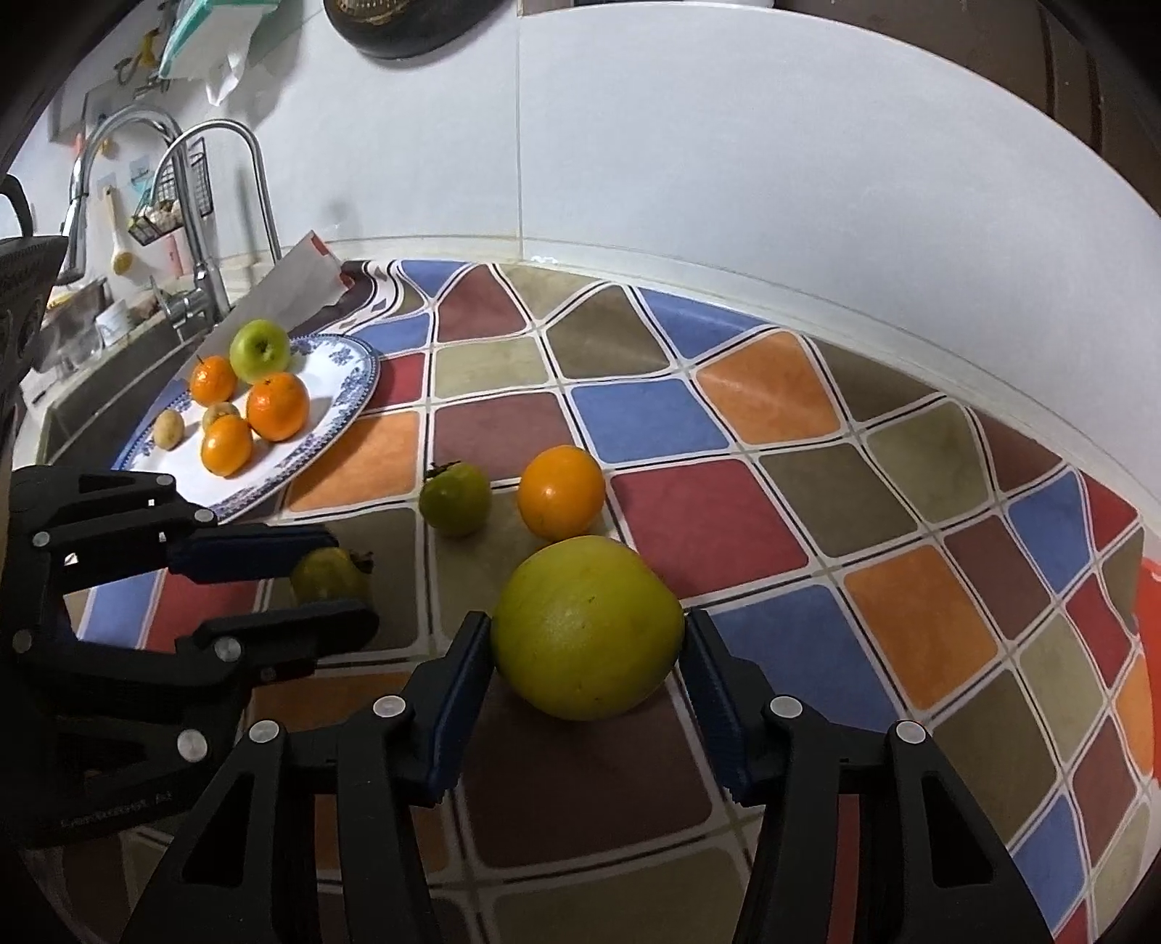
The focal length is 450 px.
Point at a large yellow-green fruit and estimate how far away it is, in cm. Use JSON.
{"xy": [586, 627], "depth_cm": 9.5}
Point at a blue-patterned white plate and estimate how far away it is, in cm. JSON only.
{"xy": [336, 368], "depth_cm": 26.1}
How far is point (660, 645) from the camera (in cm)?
9.9
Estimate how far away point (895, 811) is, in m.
0.045
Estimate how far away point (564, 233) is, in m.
0.278
